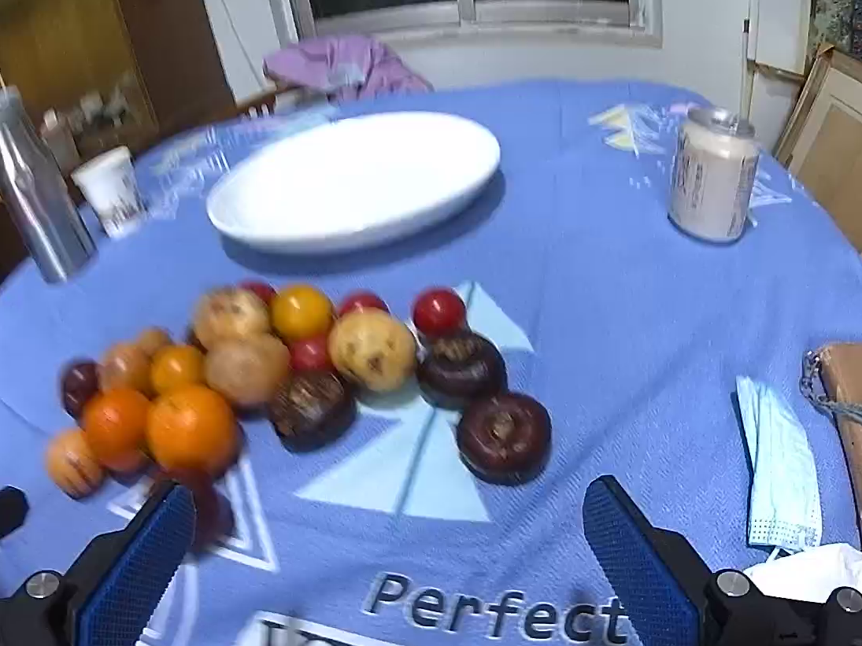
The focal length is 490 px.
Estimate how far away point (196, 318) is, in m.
0.26
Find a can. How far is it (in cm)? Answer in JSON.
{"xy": [713, 174], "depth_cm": 26.5}
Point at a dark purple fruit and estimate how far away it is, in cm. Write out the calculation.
Location: (503, 436)
Edges: (458, 447), (551, 430)
Apparent size = √((551 − 458)² + (447 − 430)²) = 95 px
True size ≈ 4.2 cm
Depth = focal length × true size ÷ apparent size = 490 × 4.2 ÷ 95 = 21.7 cm
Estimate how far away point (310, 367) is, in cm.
25.2
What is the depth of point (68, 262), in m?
0.43
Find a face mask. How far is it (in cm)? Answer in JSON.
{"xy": [778, 463], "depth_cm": 16.2}
